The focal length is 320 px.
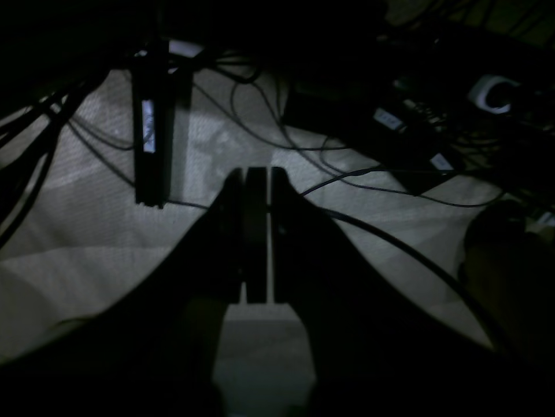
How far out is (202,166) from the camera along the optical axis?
0.640 metres

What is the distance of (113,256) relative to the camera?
0.790 metres

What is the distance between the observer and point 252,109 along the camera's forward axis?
570 millimetres

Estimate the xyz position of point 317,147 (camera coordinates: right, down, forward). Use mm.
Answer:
(78, -117, 608)

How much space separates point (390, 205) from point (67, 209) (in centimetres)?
71.0

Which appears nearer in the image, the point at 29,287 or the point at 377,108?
the point at 377,108

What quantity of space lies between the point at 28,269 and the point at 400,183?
933 millimetres

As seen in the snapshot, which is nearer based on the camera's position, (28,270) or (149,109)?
(149,109)

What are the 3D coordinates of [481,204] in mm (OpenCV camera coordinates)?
(439, -8, 668)

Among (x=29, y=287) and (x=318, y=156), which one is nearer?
(x=318, y=156)

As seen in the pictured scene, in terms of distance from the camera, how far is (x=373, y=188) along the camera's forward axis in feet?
2.154

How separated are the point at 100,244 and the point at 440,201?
0.784 meters

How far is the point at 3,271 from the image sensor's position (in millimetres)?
829

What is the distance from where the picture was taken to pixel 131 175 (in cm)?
65.8

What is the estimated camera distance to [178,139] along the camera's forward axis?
60.7 cm

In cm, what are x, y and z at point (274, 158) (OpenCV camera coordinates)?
(-0.6, -9.8, 62.7)

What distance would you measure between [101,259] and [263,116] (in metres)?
0.551

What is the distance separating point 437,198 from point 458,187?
0.045m

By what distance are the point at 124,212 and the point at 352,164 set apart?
506 mm

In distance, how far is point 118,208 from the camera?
27.77 inches

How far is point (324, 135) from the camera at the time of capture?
565mm
